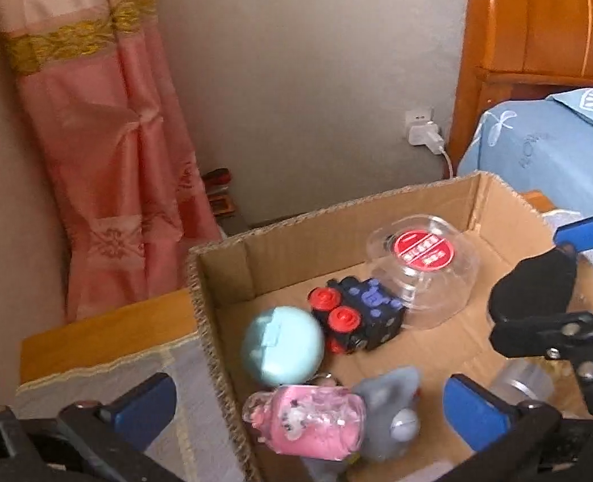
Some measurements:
If I'm looking through this camera, how far away is the pink keychain charm at (x=306, y=422)? Use a full sentence.
The camera's distance to the pink keychain charm at (x=306, y=422) comes out to 0.172 m.
Estimate depth: the spot at pixel (x=350, y=130). Use a full sentence.
The z-distance from the camera to the spot at pixel (x=350, y=130) is 1.064 m.
Depth reading at the spot at pixel (x=272, y=191)? Use a full sentence.
The distance from the camera to the spot at pixel (x=272, y=191) is 1.108 m.
Give an estimate of the distance between the spot at pixel (x=113, y=290) and the pink keychain charm at (x=306, y=422). Reply in plain English.
Straight-line distance, the spot at pixel (x=113, y=290) to the pink keychain charm at (x=306, y=422): 0.512 m.
